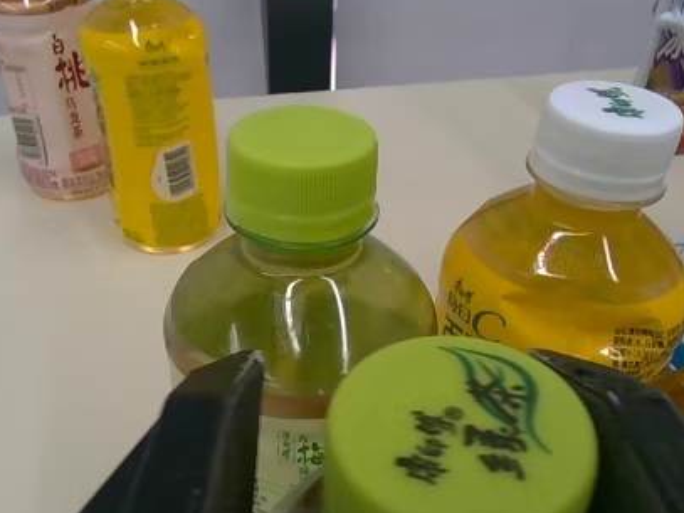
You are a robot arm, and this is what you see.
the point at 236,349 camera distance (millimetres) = 136
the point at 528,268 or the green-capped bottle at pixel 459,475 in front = green-capped bottle at pixel 459,475
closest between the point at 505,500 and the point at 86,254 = point at 505,500
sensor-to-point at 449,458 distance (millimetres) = 67
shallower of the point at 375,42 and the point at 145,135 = point at 145,135
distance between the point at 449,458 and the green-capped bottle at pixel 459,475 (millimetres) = 2
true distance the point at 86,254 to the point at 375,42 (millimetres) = 496
